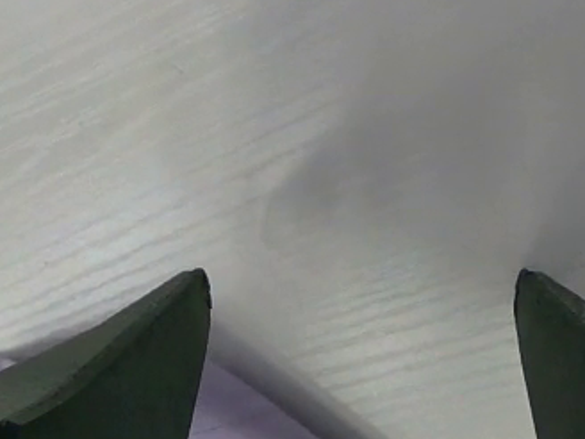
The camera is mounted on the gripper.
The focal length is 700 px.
How far back from the lens is the surface at x=282, y=209? No need to be exact.

~0.16 metres.

How far back from the lens is the surface at x=466, y=198? No need to be exact.

~0.14 metres.

How far back from the lens is the surface at x=510, y=289? No need to be exact.

~0.15 metres.

How far back from the lens is the surface at x=516, y=409? No need to be exact.

~0.16 metres.

How far back from the lens is the surface at x=482, y=43? No need to be exact.

~0.13 metres.

How far back from the lens is the surface at x=259, y=4? No need to be exact.

~0.15 metres.

Looking at this photo, what's the depth of the surface at x=184, y=254? No need to be exact.

~0.18 metres.

